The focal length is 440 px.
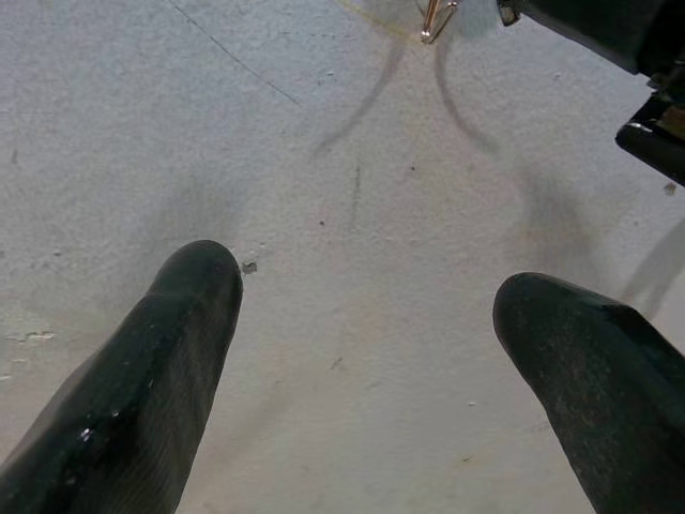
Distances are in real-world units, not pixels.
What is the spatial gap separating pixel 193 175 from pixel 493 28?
143mm

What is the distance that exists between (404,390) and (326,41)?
20.0 cm

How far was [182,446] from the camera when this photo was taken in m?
0.070

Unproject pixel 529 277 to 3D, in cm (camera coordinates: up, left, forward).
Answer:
(-0.5, -4.3, 10.0)

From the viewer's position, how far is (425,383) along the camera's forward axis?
271mm

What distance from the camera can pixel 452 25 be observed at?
18.0 cm

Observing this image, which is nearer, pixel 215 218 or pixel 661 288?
pixel 215 218

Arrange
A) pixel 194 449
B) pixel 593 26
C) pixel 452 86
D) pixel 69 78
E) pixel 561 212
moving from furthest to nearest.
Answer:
pixel 561 212 > pixel 452 86 > pixel 69 78 > pixel 593 26 > pixel 194 449

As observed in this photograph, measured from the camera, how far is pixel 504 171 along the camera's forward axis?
214 millimetres

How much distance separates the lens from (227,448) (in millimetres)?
266

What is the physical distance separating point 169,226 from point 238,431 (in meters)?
0.135

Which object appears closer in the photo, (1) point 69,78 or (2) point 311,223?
(1) point 69,78

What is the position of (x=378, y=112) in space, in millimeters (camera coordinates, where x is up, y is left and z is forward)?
(63, -15, 192)

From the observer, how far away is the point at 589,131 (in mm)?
212

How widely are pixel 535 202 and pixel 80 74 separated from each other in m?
0.212

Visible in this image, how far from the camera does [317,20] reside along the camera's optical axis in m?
0.173

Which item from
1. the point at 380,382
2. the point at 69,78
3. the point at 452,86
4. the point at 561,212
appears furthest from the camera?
the point at 380,382

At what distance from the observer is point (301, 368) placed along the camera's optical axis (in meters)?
0.249

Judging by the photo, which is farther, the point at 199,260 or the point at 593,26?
the point at 593,26

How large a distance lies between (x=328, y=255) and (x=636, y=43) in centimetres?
14.8

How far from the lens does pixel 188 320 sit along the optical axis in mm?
70

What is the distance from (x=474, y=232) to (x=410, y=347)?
0.077 metres

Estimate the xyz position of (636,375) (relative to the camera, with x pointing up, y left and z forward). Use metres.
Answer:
(-0.018, -0.043, 0.064)
